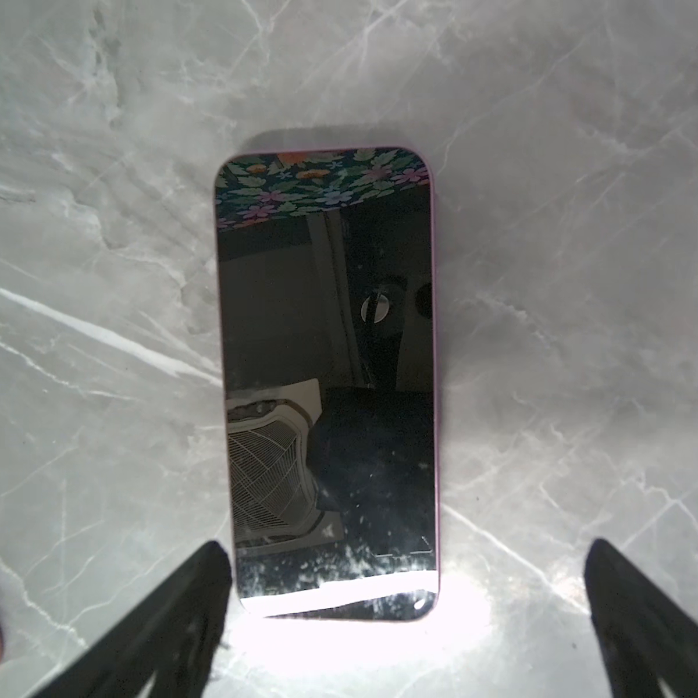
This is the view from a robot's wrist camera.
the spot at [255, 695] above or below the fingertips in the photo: below
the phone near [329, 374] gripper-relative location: left: 2 centimetres, up: 2 centimetres, forward: 5 centimetres
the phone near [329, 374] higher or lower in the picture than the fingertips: higher
